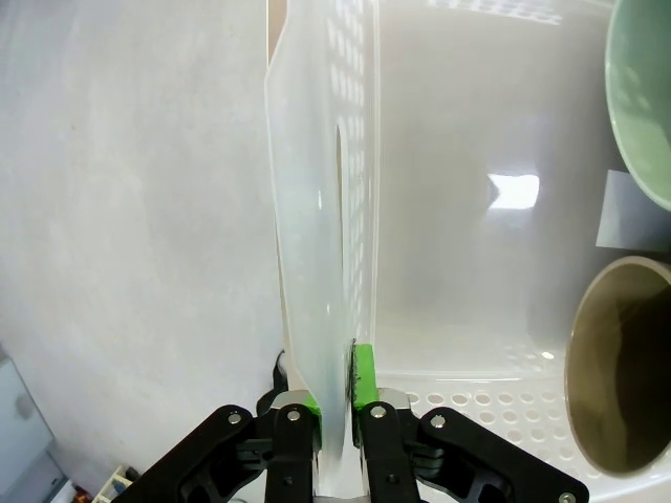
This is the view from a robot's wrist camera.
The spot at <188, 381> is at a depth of 1.6 m.
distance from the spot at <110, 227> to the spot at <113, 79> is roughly 0.6 m
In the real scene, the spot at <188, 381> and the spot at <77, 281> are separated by 0.7 m, point to point.
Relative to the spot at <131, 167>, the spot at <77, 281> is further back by 0.3 m.
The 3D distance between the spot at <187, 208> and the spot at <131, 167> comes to 0.3 m.
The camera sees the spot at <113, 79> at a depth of 1.1 m.
